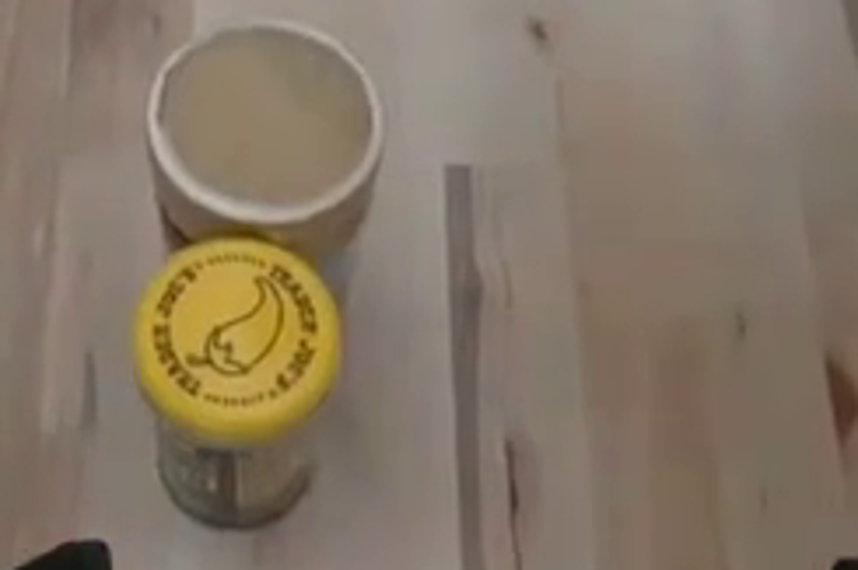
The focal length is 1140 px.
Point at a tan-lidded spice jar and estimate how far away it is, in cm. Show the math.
Pixel: (267, 138)
Edge pixels: (148, 113), (375, 172)
Size in the image = √((375 − 148)² + (172 − 113)²) = 235 px
Actual size ≈ 5.8 cm
Depth = focal length × actual size / size in the image = 1140 × 5.8 / 235 = 28.1 cm
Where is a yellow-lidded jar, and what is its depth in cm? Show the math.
Pixel: (236, 330)
Edge pixels: (141, 382), (330, 382)
Size in the image = 330 − 141 = 189 px
Actual size ≈ 4.3 cm
Depth = focal length × actual size / size in the image = 1140 × 4.3 / 189 = 25.9 cm
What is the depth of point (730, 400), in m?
0.388
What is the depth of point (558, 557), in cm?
36.4
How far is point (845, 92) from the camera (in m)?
0.432
